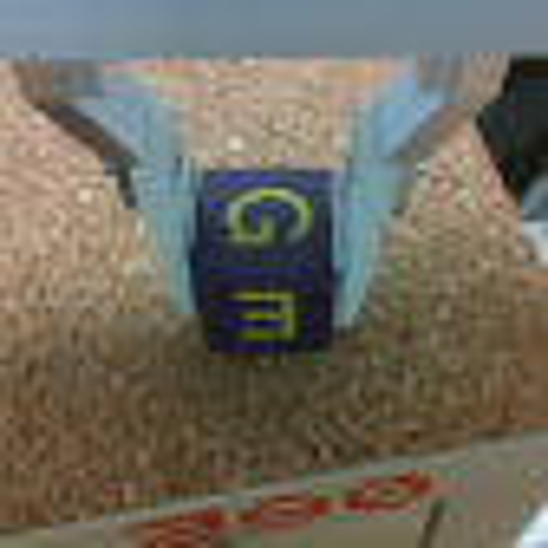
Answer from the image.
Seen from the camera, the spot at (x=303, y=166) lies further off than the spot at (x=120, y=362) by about 39 millimetres.
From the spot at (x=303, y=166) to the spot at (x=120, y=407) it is 98 millimetres.
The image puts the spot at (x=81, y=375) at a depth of 186 millimetres.
